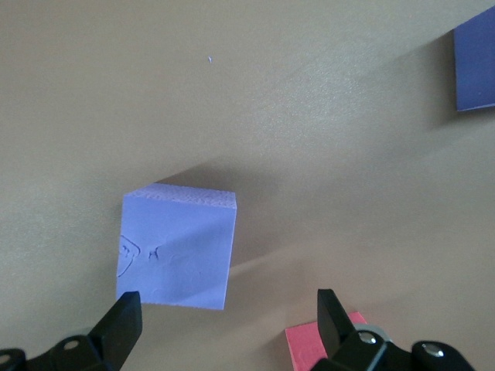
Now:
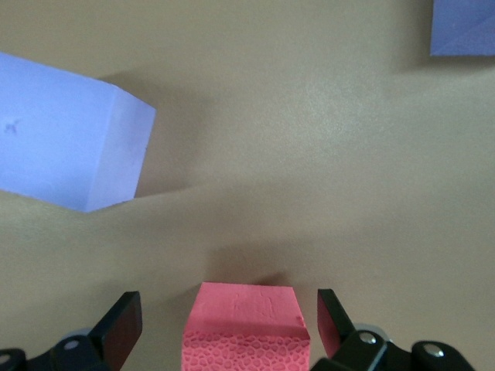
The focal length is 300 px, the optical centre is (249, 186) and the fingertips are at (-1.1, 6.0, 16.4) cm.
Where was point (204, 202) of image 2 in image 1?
[282, 262]
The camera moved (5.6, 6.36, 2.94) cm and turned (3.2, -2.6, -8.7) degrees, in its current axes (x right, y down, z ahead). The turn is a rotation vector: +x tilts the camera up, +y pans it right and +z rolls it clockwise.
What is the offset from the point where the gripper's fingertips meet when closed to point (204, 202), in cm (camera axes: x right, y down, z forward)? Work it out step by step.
Match in image 1: (282, 262)
Lens distortion: small
Without the rotation = (282, 262) rotated by (-3.2, 2.6, 8.7) degrees = (283, 286)
Disparity in y = 286 - 202 = 84 px
Pixels from centre = 286 - 186 = 100 px
Depth = (focal length · move down - pixels from centre · move ahead) / disparity = (300 · 6.36 - 100 · 2.94) / 84 = (1908 - 294) / 84 = 1614 / 84 = 19.2 cm
Right of the camera = (x - centre x) · depth / focal length = (204 - 249) · 19.2 / 300 = -2.9 cm
Down from the camera = (y - centre y) · depth / focal length = (202 - 186) · 19.2 / 300 = 1.0 cm
From the fingertips = (right, down, depth) - fingertips = (-2.9, 1.0, 19.2) - (-1.1, 6.0, 16.4) = (-1.8, -5.0, 2.8) cm
Is that point where the fingertips would close? no
